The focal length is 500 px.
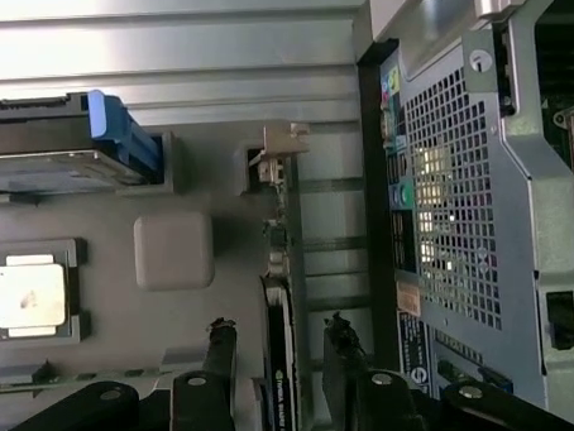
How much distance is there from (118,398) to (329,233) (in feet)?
0.826

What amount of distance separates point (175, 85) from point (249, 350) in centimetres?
18.3

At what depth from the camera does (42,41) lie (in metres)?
0.321

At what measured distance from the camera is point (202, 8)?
0.331 m

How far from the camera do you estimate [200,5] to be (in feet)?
1.086

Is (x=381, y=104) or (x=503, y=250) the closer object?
(x=503, y=250)

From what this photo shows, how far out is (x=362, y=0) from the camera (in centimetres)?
34.1

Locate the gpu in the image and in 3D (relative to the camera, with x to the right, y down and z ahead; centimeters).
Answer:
(281, 388), at (-0.3, 8.7, 25.4)

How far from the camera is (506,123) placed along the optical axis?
19.1cm

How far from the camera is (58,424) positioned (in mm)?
87

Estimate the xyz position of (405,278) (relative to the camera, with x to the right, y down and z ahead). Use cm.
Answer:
(7.1, 3.8, 30.7)

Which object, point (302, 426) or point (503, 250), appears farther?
point (302, 426)

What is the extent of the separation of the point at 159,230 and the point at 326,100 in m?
0.191

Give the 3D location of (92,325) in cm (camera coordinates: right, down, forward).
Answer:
(-12.4, 7.1, 31.5)

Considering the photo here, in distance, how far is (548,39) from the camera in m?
0.334

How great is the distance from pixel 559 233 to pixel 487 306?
0.048 meters

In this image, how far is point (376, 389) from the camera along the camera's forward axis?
0.340 ft

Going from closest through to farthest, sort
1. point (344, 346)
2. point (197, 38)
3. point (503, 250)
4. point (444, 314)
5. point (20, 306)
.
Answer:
point (344, 346)
point (503, 250)
point (444, 314)
point (20, 306)
point (197, 38)
